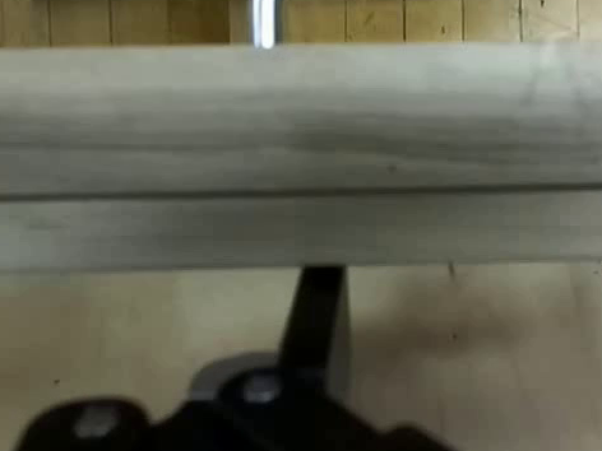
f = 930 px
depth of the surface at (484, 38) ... 0.91 m
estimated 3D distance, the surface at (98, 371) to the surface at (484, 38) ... 0.74 m
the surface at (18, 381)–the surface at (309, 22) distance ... 0.73 m
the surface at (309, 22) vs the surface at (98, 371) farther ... The surface at (309, 22)
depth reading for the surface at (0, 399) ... 0.24 m
